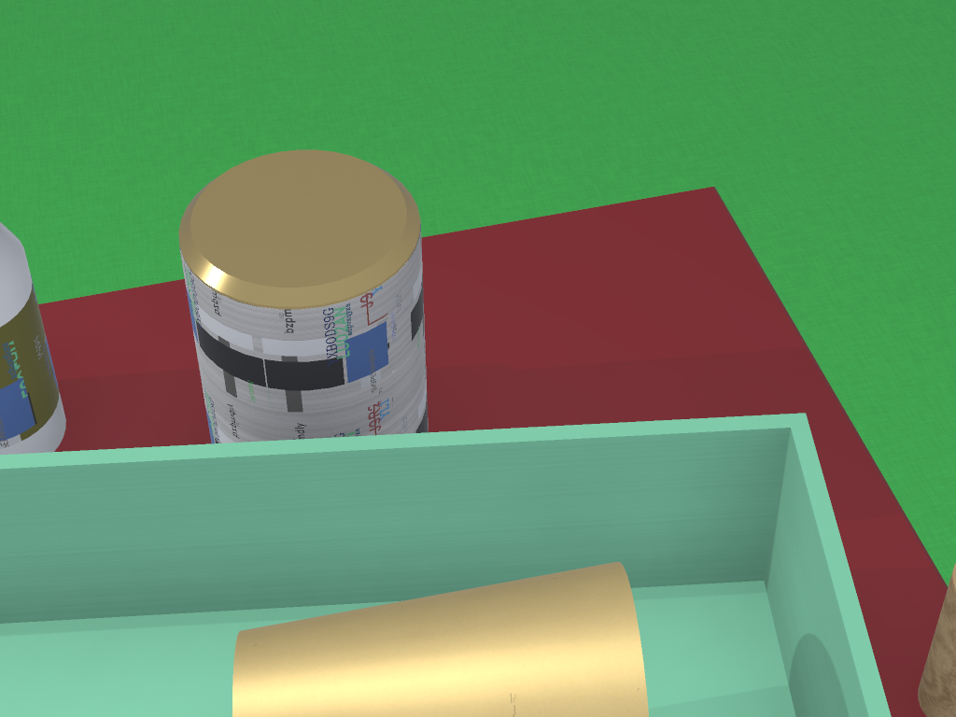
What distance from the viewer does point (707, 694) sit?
1.747 ft

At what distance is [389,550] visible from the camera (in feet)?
1.774

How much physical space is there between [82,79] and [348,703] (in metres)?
2.044

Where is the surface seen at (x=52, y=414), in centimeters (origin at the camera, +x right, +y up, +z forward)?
(-14.7, -1.9, 60.3)

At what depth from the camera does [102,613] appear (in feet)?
1.815

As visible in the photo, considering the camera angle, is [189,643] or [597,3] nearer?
[189,643]

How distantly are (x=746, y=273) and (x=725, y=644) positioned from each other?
18.2 centimetres

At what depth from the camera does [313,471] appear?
513 mm

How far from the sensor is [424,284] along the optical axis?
673mm

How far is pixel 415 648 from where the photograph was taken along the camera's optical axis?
44.8 centimetres

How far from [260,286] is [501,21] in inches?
79.11

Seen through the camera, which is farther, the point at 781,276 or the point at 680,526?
the point at 781,276

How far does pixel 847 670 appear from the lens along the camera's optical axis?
0.461 m

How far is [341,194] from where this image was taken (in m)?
0.538

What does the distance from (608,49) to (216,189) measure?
1.929 metres

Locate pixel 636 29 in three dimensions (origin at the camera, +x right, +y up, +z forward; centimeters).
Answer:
(22.3, 46.3, 244.7)

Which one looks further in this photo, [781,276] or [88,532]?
[781,276]
